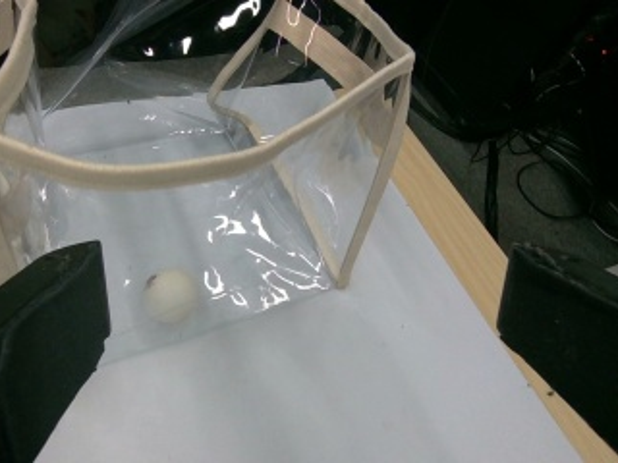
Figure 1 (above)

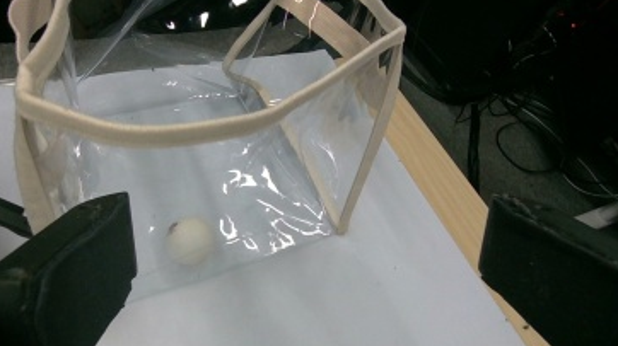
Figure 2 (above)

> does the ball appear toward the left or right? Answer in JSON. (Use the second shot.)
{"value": "left"}
